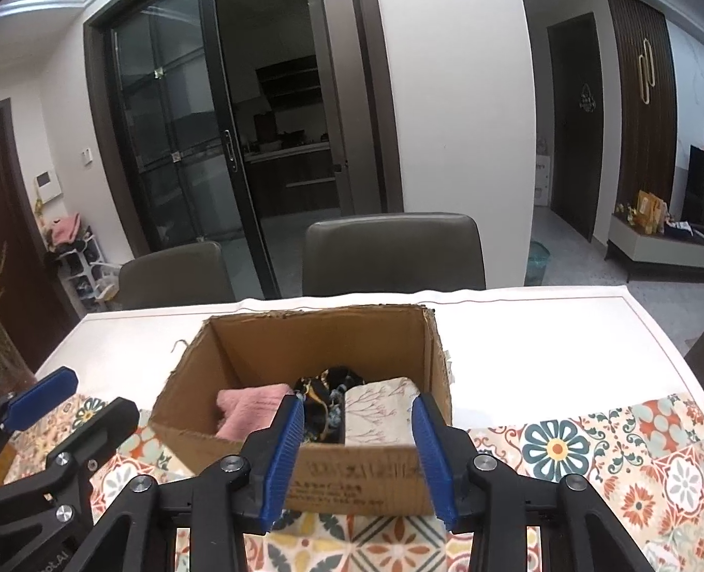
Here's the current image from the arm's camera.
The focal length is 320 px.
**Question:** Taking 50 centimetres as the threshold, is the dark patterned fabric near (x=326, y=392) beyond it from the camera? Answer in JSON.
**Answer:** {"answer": false}

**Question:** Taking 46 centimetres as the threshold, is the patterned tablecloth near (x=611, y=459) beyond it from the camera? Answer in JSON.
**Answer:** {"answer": false}

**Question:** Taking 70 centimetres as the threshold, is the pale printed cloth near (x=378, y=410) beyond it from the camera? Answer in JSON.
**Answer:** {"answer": false}

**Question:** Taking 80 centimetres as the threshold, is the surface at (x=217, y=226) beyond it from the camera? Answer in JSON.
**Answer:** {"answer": true}

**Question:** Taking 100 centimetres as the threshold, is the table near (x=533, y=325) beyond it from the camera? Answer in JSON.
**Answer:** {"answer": false}

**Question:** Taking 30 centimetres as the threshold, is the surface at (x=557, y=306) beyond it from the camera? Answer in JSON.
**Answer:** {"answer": true}

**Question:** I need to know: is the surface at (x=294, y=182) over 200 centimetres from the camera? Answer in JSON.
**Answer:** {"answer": true}

